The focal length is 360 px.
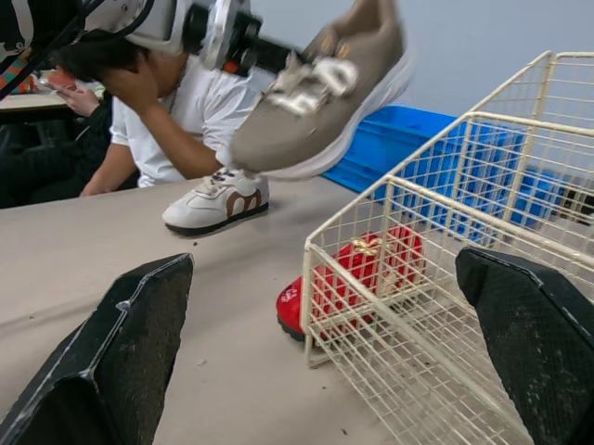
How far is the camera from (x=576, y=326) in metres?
0.061

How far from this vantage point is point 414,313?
31.2cm

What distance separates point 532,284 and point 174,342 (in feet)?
0.258

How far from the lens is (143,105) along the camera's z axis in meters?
0.717

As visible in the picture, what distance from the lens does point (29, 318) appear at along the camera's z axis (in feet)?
1.067

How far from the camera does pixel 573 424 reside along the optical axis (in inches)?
2.43

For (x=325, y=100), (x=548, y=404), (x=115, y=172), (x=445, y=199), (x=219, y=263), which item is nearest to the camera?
(x=548, y=404)

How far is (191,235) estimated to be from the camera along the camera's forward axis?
47.3 centimetres

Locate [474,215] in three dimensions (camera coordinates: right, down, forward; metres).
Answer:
(0.100, -0.005, 0.202)

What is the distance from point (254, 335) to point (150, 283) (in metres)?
0.251

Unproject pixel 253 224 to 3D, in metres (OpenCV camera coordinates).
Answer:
(-0.058, 0.000, 0.503)

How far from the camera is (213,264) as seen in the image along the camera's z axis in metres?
0.412

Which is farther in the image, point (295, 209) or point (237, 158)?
point (295, 209)

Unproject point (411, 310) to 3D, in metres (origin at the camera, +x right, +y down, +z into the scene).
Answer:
(0.100, 0.074, 0.313)

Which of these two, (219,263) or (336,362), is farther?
(219,263)

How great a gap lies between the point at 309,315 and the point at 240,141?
6.29 inches

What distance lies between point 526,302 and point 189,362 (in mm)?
264

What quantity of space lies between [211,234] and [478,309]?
1.369ft

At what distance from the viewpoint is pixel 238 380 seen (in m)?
0.269

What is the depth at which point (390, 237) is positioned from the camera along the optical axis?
0.290 metres

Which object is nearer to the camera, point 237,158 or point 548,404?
point 548,404

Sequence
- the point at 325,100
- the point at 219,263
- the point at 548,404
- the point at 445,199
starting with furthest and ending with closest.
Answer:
the point at 219,263, the point at 325,100, the point at 445,199, the point at 548,404

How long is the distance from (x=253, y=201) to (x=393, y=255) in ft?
0.866
